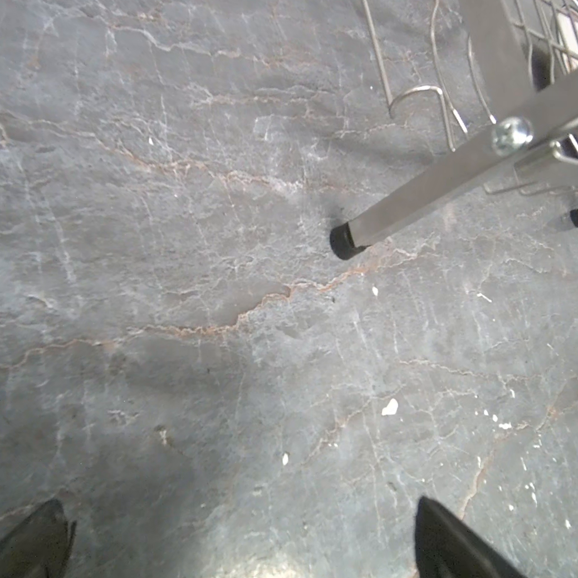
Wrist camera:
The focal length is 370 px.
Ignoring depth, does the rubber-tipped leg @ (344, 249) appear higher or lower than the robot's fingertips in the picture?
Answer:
higher
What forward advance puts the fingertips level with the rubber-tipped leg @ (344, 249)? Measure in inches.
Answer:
4.4
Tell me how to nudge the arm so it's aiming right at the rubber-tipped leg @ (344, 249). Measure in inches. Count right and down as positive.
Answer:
[+2.0, -1.0]
